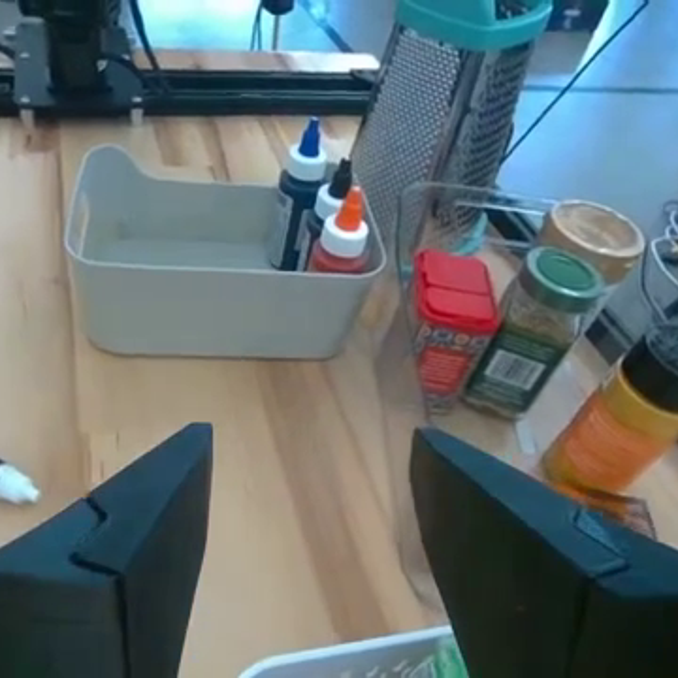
The lateral correction needed for the spice jar seen at (548, 302) is to the right.
